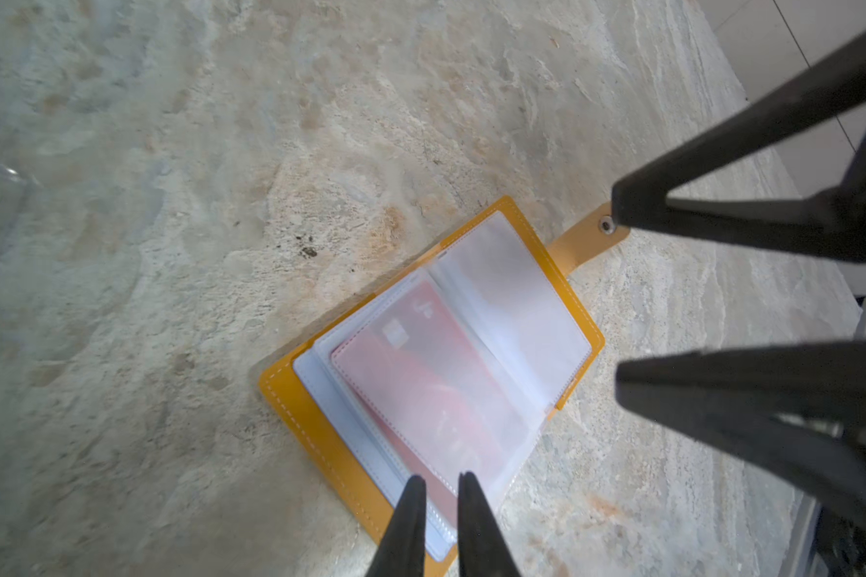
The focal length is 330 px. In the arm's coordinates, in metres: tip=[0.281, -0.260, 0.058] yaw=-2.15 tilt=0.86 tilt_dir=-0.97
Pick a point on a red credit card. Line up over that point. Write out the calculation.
Red credit card: at (430, 377)
Going straight down, the gripper lands at: (394, 472)
Gap right in the picture: about 0.014 m
Gap up in the picture: about 0.035 m
Picture right, in the arm's axes = (cos(yaw), sin(yaw)) = (cos(-2.15), sin(-2.15)) = (-0.547, -0.837)
Picture up, in the arm's axes = (-sin(yaw), cos(yaw)) = (0.837, -0.547)
Move = gap right * picture right + gap up * picture up = 0.014 * (-0.547, -0.837) + 0.035 * (0.837, -0.547) = (0.022, -0.031) m
New position = tip + move = (0.281, -0.260) + (0.022, -0.031) = (0.303, -0.291) m
Distance to move = sqrt(0.022^2 + (-0.031)^2) = 0.038 m
Lined up already (within 0.02 m)? 0.038 >= 0.02, so no
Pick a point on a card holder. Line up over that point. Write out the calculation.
Card holder: at (288, 392)
Going straight down, the gripper lands at: (394, 472)
Gap right in the picture: about -0.042 m
Gap up in the picture: about 0.028 m
Picture right, in the arm's axes = (cos(yaw), sin(yaw)) = (cos(-2.15), sin(-2.15)) = (-0.547, -0.837)
Picture up, in the arm's axes = (-sin(yaw), cos(yaw)) = (0.837, -0.547)
Move = gap right * picture right + gap up * picture up = -0.042 * (-0.547, -0.837) + 0.028 * (0.837, -0.547) = (0.046, 0.020) m
New position = tip + move = (0.281, -0.260) + (0.046, 0.020) = (0.327, -0.240) m
Distance to move = sqrt(0.046^2 + 0.020^2) = 0.050 m
Lined up already (within 0.02 m)? 0.050 >= 0.02, so no
